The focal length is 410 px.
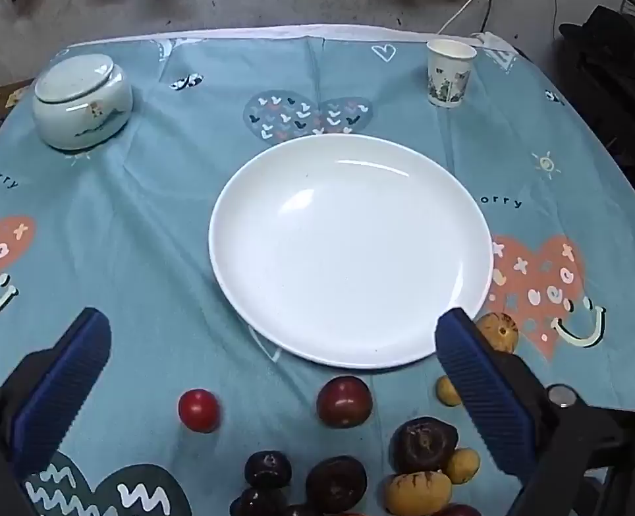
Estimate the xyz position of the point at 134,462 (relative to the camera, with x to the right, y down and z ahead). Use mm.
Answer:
(-127, 156, 249)

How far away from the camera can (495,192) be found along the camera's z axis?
0.434m

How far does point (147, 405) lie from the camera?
0.277 meters

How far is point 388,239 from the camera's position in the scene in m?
0.383

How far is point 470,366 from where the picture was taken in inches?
3.80

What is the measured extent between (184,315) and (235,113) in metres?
0.282

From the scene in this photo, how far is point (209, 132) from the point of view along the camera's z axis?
45.8 centimetres

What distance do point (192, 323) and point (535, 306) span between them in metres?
0.315

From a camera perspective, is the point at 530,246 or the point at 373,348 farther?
the point at 530,246

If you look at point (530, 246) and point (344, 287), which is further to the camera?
point (530, 246)

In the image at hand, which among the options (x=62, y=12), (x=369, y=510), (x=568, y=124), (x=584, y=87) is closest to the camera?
(x=369, y=510)

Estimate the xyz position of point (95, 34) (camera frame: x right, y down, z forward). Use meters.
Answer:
(-0.659, -0.652, 0.939)

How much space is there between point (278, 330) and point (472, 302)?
16.1 cm

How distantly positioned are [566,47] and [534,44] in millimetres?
130

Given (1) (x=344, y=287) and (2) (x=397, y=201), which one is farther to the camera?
(2) (x=397, y=201)

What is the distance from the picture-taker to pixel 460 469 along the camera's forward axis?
25.2 centimetres

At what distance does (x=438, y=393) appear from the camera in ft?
0.982

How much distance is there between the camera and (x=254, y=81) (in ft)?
1.726

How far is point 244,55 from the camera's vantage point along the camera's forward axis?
22.09 inches

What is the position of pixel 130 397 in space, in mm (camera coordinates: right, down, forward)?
(-140, 113, 278)

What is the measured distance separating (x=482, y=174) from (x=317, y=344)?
0.290 metres

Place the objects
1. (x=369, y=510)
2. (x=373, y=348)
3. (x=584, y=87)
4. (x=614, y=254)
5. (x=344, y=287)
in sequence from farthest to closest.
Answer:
(x=584, y=87)
(x=614, y=254)
(x=344, y=287)
(x=373, y=348)
(x=369, y=510)

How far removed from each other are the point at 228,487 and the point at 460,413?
0.600ft
